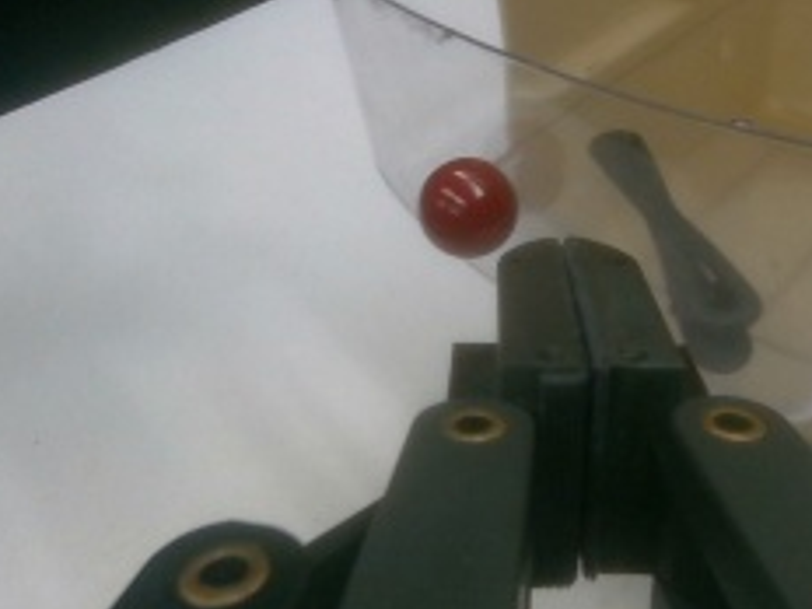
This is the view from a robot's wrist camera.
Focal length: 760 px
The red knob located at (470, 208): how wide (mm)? 16 millimetres
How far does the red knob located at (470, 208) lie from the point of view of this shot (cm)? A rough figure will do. 13 centimetres
